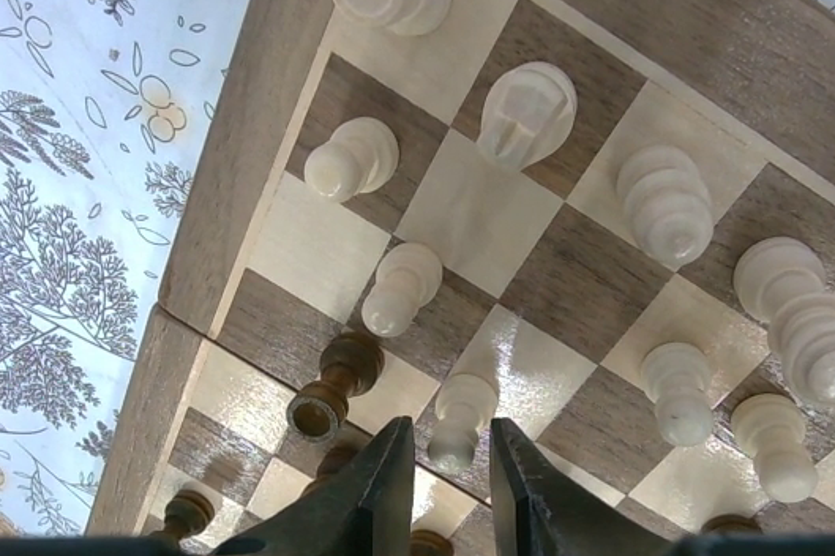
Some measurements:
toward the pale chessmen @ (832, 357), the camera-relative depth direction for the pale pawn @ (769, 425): closer
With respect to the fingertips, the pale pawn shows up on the right side of the frame.
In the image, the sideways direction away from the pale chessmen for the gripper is left.
